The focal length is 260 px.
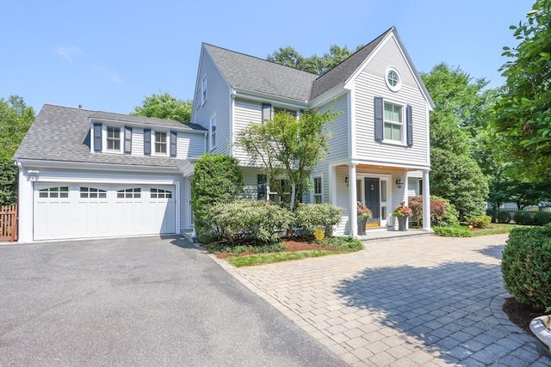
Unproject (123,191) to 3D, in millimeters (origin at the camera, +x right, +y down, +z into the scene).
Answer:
(-6800, 347, 11648)

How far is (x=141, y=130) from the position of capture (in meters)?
12.9

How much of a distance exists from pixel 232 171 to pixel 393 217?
334 inches

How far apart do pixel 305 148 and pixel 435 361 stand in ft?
22.2

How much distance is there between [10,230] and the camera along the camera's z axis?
401 inches

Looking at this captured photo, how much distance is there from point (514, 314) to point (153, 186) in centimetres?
1253

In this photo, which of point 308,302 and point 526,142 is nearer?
point 526,142

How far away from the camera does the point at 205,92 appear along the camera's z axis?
47.0 feet

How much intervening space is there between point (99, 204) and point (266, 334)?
10.9 metres

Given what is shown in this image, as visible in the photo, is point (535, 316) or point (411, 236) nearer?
point (535, 316)

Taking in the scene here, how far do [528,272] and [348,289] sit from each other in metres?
2.58

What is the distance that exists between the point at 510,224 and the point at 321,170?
14.5 m

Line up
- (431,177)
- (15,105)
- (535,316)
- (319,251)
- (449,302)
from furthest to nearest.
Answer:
(15,105) > (431,177) > (319,251) > (449,302) > (535,316)

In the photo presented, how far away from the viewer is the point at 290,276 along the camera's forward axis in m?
5.81

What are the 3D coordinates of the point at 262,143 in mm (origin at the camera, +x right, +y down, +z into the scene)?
(-472, -1400, 9203)

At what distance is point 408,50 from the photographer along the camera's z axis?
1191 centimetres

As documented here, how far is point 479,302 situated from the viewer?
4176 mm

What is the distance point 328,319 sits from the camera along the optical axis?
3.68m

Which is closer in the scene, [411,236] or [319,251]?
[319,251]

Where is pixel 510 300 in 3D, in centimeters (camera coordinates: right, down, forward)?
(375, 187, 416)

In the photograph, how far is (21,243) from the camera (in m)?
9.78

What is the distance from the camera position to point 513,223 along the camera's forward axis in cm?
1778

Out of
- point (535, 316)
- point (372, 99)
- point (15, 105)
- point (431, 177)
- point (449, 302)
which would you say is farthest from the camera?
point (15, 105)
